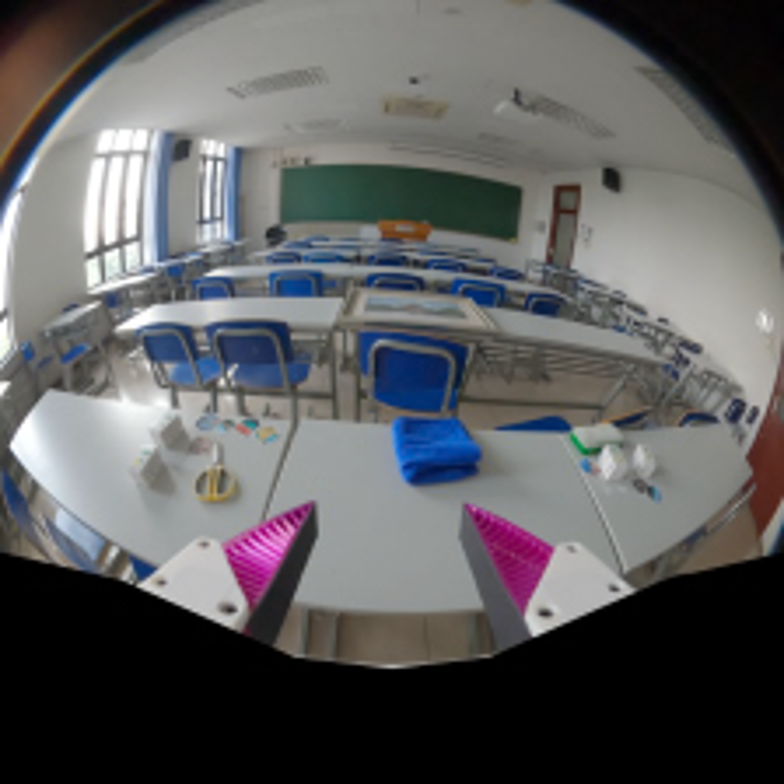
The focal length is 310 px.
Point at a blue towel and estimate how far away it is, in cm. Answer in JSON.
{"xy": [428, 449], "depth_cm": 54.2}
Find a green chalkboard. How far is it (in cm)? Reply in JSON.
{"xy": [309, 194], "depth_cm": 565.5}
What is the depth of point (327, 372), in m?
2.313
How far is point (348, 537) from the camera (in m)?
0.418
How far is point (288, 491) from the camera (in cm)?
47.7
